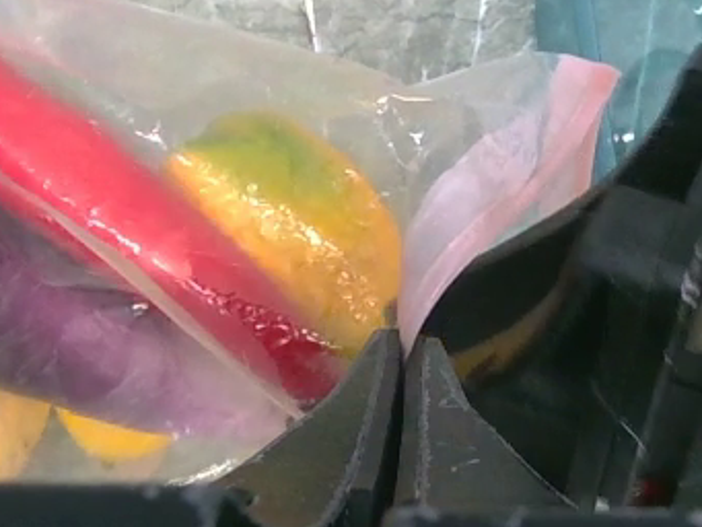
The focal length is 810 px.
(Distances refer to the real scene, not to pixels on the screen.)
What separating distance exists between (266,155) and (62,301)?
0.07 meters

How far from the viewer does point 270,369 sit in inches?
8.89

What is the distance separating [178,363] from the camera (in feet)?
0.76

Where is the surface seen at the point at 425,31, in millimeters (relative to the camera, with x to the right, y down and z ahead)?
(36, -111, 385)

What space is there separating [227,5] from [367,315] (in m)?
0.17

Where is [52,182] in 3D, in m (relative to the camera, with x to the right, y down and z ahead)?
(-0.075, -0.021, 0.214)

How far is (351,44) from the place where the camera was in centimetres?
37.0

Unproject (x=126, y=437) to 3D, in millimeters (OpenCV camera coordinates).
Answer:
(-73, 57, 273)

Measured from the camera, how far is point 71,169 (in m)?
0.22

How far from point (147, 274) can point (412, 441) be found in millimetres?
134

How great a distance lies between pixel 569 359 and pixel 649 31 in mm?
360

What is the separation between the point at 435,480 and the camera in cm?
8.1

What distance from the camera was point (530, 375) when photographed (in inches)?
5.73

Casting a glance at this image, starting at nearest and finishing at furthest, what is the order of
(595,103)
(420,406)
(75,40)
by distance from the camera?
(420,406) < (595,103) < (75,40)

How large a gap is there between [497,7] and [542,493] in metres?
0.36

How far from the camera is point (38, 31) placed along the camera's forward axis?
1.039 ft

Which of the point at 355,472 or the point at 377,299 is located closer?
the point at 355,472

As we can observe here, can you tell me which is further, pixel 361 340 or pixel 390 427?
pixel 361 340

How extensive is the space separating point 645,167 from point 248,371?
0.393 feet

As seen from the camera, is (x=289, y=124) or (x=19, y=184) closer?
(x=19, y=184)

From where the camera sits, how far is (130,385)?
0.758 feet

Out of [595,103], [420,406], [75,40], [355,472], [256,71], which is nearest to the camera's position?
[355,472]

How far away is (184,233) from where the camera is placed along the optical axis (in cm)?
22.1
